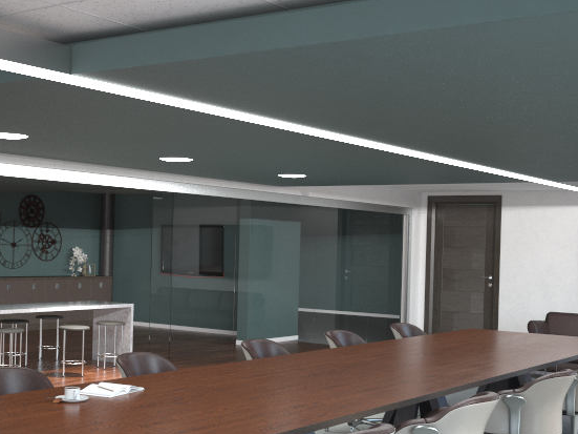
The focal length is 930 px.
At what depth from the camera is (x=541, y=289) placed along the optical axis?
11.9m

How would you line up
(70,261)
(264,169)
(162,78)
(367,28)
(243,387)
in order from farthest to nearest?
(70,261)
(264,169)
(243,387)
(162,78)
(367,28)

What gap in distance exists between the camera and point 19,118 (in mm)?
4811

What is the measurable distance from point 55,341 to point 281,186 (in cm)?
479

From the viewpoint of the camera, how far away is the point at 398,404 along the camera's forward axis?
14.0 feet

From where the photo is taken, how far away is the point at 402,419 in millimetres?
5860

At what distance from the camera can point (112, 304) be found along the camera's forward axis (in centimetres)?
1038

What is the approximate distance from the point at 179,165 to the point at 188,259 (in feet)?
5.02

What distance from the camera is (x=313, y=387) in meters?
4.62

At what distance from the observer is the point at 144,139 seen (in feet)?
18.6

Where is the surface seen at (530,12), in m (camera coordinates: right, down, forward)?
(0.64, -0.55, 2.55)

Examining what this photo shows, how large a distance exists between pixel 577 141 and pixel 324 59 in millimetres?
2606

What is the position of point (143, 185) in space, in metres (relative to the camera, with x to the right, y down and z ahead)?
(-1.30, -0.28, 8.23)

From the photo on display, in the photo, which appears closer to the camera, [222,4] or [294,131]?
[222,4]

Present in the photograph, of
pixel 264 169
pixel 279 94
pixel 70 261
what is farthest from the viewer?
pixel 70 261

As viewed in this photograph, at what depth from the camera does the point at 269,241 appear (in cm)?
992

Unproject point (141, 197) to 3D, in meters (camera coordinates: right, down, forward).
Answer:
(-2.50, -0.34, 15.65)

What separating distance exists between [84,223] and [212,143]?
10262mm

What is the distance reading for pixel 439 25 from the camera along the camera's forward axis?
8.84 feet

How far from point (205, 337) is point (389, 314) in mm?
3884

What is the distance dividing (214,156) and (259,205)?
3158 mm

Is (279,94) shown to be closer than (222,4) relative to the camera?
No

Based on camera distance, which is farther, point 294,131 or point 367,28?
point 294,131
